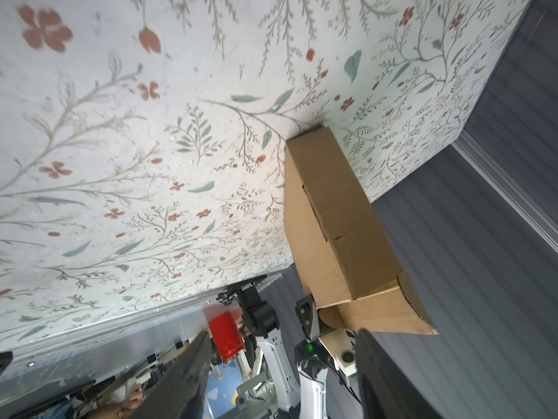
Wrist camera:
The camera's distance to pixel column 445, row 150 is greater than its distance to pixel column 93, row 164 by 629mm.
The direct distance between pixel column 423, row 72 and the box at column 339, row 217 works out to 219mm.
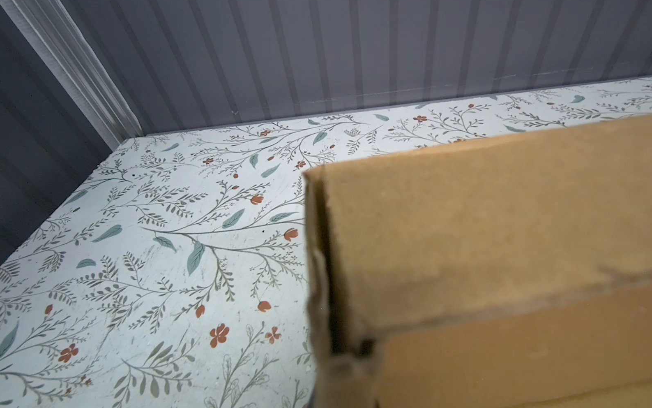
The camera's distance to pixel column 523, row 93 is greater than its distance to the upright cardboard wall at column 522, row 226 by 355mm.
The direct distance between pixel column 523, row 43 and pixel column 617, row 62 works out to 159mm.
